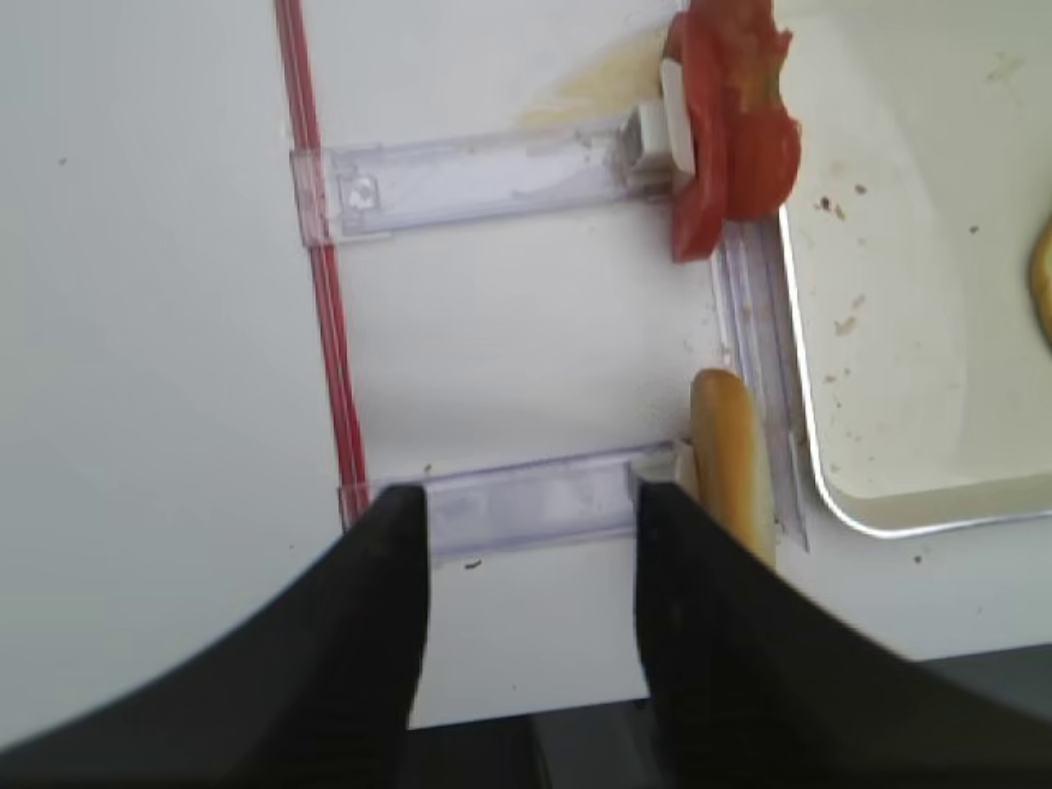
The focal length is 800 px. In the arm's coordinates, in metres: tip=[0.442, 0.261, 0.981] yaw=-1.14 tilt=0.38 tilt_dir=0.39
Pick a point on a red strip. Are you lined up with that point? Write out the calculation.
Red strip: pixel (346, 439)
Spot straight below the gripper: (516, 427)
Gap right in the picture ~ -0.071 m
Gap up in the picture ~ -0.005 m
Picture right, in the arm's axes = (cos(yaw), sin(yaw)) = (cos(-1.14), sin(-1.14)) = (0.418, -0.909)
Picture up, in the arm's axes = (-sin(yaw), cos(yaw)) = (0.909, 0.418)
Move = gap right * picture right + gap up * picture up = -0.071 * (0.418, -0.909) + (-0.005) * (0.909, 0.418) = (-0.034, 0.062) m
Goal = tip + move = (0.442, 0.261) + (-0.034, 0.062) = (0.408, 0.323) m
Length of the move = sqrt((-0.034)**2 + 0.062**2) = 0.071 m
Lined up (within 0.02 m)? 0.071 >= 0.02, so no
